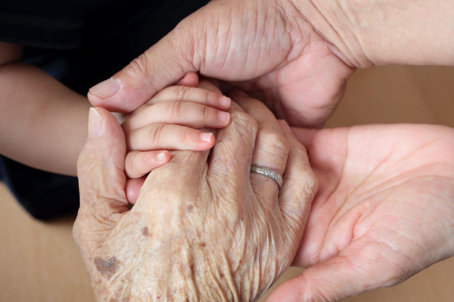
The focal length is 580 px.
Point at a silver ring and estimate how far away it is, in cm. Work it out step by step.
Location: (268, 173)
Edge pixels: (251, 165), (283, 181)
Span in pixels = √((283 - 251)² + (181 - 165)²) = 36 px
Actual span ≈ 1.9 cm
Depth = focal length × actual span / span in pixels = 580 × 1.9 / 36 = 30.6 cm
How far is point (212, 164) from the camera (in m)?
0.293
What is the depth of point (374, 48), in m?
0.333
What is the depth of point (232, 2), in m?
0.327
